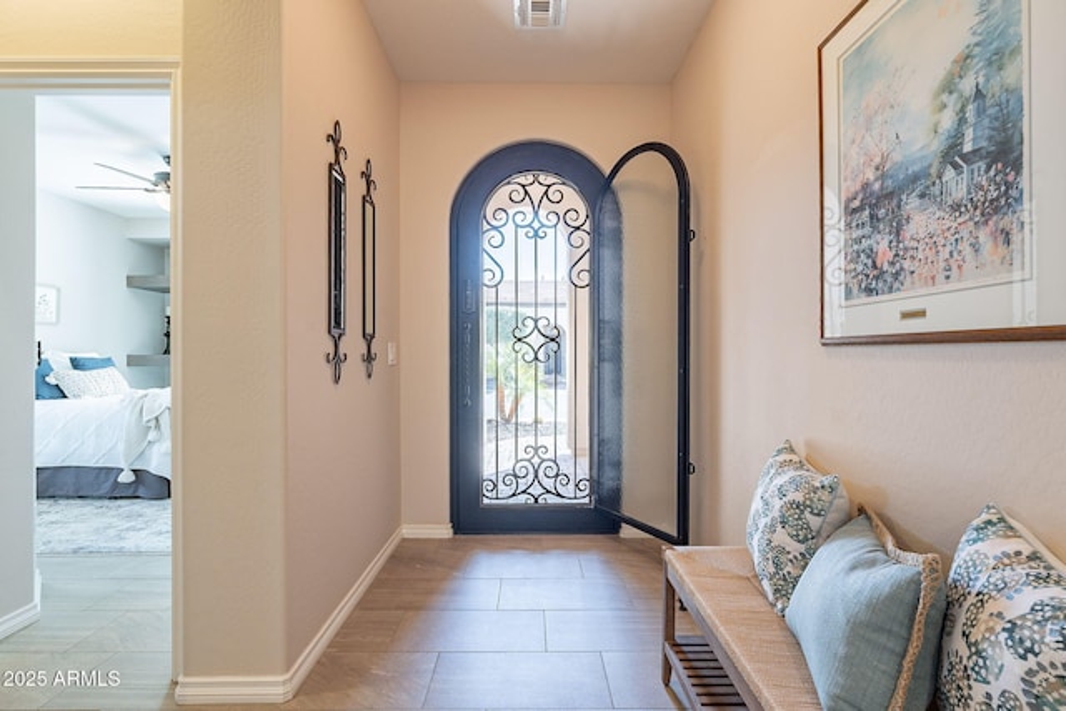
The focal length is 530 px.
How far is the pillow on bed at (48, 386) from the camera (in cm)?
459.0
